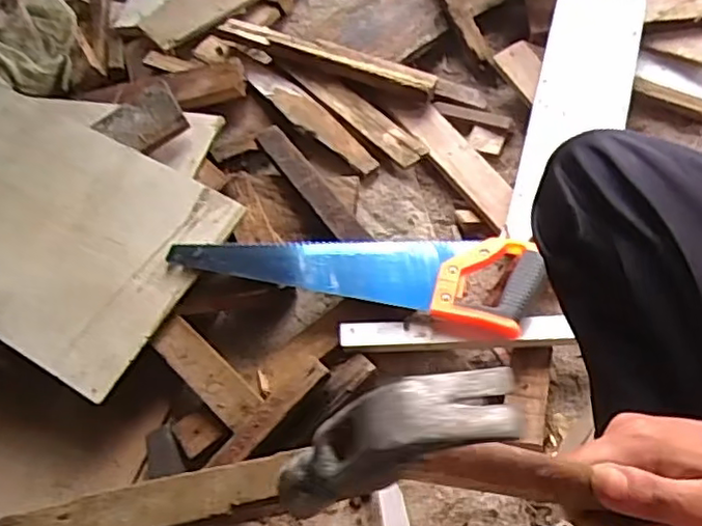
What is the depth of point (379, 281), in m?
0.747
